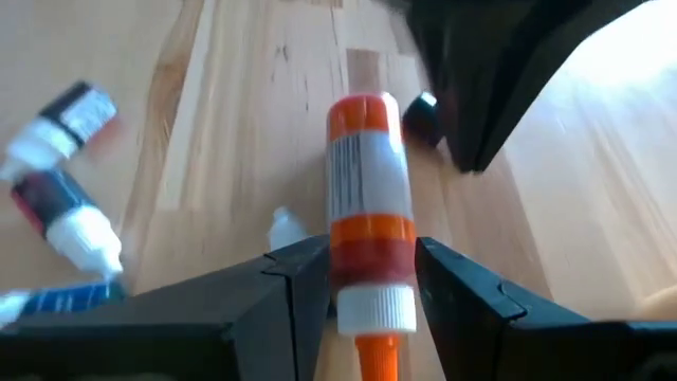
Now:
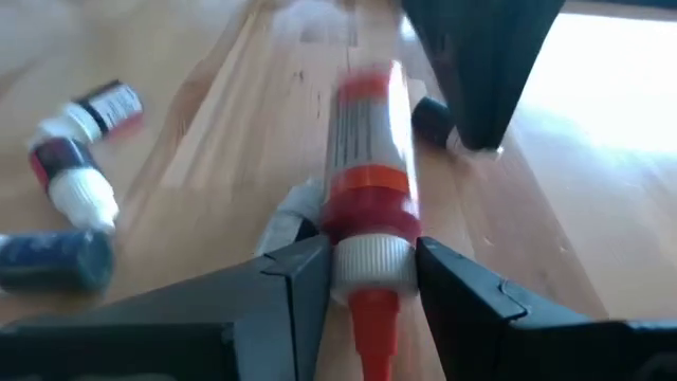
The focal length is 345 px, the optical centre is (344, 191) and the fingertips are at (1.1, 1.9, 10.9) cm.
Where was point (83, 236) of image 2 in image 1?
[102, 295]
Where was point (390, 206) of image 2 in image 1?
[387, 258]
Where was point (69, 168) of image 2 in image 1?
[64, 212]
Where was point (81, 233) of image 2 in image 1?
[99, 291]
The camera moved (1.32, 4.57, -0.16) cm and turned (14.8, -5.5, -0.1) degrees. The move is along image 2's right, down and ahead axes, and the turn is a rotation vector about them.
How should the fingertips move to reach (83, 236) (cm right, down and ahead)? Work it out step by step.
In image 1: (102, 295)
Lens distortion: small
With the camera's turn undone = (102, 295) rotated by (-14.8, 5.5, 0.1) degrees = (124, 392)
Disparity in y = 392 - 236 = 156 px
Pixels from centre = 392 - 191 = 201 px
Depth = (focal length * move down - pixels from centre * move ahead) / disparity = (345 * 4.57 - 201 * (-0.16)) / 156 = (1576.65 - (-32.16)) / 156 = 1608.81 / 156 = 10.3 cm
Right of the camera = (x - centre x) * depth / focal length = (83 - 344) * 10.3 / 345 = -7.8 cm
Down from the camera = (y - centre y) * depth / focal length = (236 - 191) * 10.3 / 345 = 1.3 cm
From the fingertips = (right, down, depth) - fingertips = (-7.8, 1.3, 10.3) - (1.1, 1.9, 10.9) = (-8.9, -0.6, -0.6) cm
Would closing now pinch that exact spot? no
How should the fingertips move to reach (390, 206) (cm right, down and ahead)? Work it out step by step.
In image 1: (387, 258)
Lens distortion: small
With the camera's turn undone = (387, 258) rotated by (-14.8, 5.5, 0.1) degrees = (427, 360)
Disparity in y = 360 - 206 = 154 px
Pixels from centre = 360 - 191 = 169 px
Depth = (focal length * move down - pixels from centre * move ahead) / disparity = (345 * 4.57 - 169 * (-0.16)) / 154 = (1576.65 - (-27.04)) / 154 = 1603.69 / 154 = 10.4 cm
Right of the camera = (x - centre x) * depth / focal length = (390 - 344) * 10.4 / 345 = 1.4 cm
Down from the camera = (y - centre y) * depth / focal length = (206 - 191) * 10.4 / 345 = 0.5 cm
From the fingertips = (right, down, depth) - fingertips = (1.4, 0.5, 10.4) - (1.1, 1.9, 10.9) = (0.3, -1.4, -0.5) cm
Would closing now pinch that exact spot? maybe
